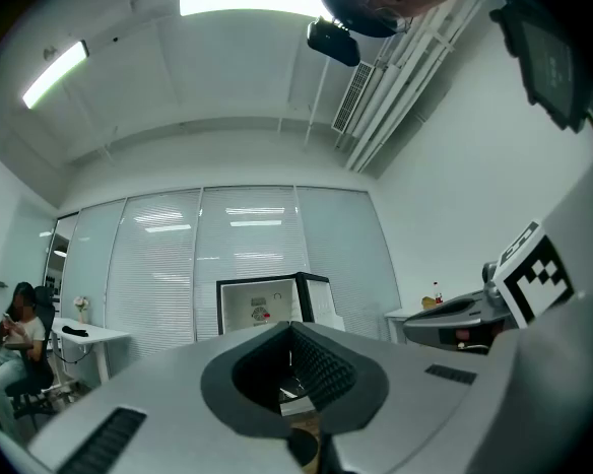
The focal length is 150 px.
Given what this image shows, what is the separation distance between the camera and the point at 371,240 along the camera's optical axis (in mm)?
1781

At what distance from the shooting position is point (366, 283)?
61.08 inches

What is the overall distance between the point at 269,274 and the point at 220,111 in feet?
7.15

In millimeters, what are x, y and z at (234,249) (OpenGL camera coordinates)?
(-598, -115, -1392)

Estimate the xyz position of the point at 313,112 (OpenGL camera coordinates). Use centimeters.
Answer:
(21.8, 150.8, -156.7)

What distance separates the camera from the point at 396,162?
182.5 cm

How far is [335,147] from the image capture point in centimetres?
228.1

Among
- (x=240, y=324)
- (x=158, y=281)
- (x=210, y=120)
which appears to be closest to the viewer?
(x=240, y=324)

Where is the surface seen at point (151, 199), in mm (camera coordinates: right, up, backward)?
(-1710, 473, -1367)

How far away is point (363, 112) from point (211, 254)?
90.04 inches

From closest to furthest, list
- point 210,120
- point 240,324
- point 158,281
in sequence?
1. point 240,324
2. point 158,281
3. point 210,120

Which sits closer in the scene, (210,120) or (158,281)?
(158,281)

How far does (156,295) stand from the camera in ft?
3.40

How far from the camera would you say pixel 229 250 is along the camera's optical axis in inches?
54.36

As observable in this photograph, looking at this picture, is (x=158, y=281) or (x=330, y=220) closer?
(x=158, y=281)

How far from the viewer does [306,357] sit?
0.08 m

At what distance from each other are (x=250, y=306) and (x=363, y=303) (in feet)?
3.91

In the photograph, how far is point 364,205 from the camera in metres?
1.97

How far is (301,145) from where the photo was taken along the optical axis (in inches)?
85.33

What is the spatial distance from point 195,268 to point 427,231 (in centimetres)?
245.9

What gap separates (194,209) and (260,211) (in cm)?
73.1

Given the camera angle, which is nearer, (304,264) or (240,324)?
(240,324)

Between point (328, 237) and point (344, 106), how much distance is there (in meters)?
1.52
